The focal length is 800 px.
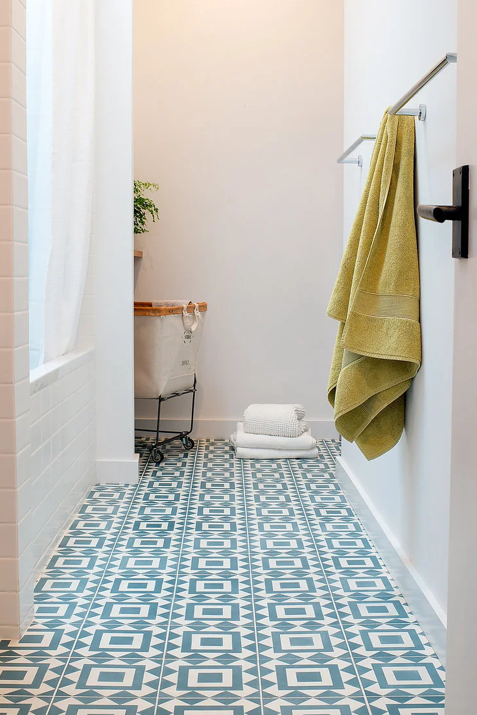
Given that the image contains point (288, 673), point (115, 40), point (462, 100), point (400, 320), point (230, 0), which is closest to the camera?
point (462, 100)

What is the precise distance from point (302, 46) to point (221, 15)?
427 millimetres

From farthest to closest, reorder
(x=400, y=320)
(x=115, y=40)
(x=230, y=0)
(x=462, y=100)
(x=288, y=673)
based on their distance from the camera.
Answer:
(x=230, y=0), (x=115, y=40), (x=400, y=320), (x=288, y=673), (x=462, y=100)

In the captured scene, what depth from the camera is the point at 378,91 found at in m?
2.47

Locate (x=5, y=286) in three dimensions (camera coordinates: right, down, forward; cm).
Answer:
(-53, -16, 179)

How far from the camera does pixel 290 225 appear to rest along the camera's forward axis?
13.0 ft

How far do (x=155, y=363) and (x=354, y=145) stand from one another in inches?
54.0

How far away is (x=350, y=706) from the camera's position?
1569mm

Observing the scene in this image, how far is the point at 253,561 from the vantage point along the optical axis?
236 cm

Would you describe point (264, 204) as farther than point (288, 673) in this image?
Yes

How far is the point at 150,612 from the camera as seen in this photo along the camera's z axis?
2014 millimetres

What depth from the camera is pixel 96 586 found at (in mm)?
2164

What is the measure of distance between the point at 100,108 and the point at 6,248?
4.86ft

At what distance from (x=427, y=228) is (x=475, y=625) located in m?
1.09

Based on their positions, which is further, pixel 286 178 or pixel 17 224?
pixel 286 178

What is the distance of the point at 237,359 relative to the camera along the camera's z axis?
4.03 m

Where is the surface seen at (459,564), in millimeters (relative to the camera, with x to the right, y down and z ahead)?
(326, 304, 1181)

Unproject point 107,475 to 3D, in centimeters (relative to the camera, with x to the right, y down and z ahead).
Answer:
(-53, 47, 321)

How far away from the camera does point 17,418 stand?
6.02 feet

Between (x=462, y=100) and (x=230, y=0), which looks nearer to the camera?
(x=462, y=100)

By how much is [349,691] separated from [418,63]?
1.46 metres

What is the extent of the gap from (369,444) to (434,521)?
35cm

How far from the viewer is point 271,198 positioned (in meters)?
3.95
